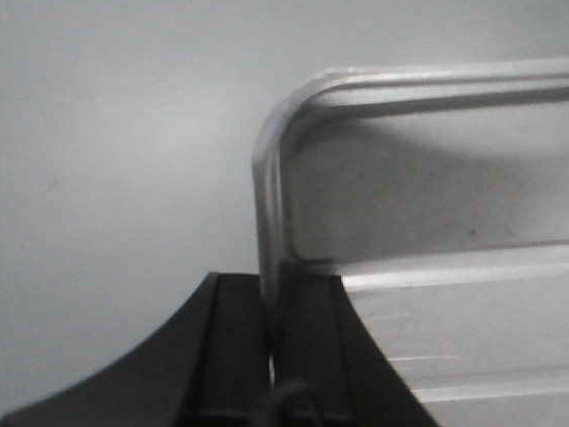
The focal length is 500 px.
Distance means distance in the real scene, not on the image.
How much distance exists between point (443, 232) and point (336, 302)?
0.197 ft

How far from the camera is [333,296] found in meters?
0.111

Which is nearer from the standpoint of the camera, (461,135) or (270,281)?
(270,281)

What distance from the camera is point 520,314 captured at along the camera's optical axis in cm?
16.7

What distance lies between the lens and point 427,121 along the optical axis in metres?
0.144

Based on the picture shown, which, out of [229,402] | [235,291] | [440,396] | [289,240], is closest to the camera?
[229,402]

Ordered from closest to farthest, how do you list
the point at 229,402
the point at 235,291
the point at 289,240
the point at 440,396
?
1. the point at 229,402
2. the point at 235,291
3. the point at 289,240
4. the point at 440,396

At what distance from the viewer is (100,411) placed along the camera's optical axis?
6.2cm

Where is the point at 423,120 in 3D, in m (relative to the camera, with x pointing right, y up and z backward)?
(0.039, 0.027, -0.144)

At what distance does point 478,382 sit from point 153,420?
145 millimetres

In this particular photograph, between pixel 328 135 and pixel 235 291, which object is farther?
pixel 328 135

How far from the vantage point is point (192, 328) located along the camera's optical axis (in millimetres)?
91

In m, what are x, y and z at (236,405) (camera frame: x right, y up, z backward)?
(-0.007, -0.029, -0.077)

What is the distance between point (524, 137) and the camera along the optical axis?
148 millimetres

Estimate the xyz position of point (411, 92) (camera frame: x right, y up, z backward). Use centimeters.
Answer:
(3.4, 3.3, -13.9)

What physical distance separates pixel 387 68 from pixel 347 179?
0.175m

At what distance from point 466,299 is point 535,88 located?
67 mm

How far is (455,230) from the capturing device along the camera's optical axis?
15.4cm

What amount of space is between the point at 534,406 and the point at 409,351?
0.164ft

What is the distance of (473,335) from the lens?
0.170 meters

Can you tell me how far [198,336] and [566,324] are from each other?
0.443 feet

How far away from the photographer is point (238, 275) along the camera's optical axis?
117 mm

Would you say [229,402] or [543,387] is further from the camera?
[543,387]
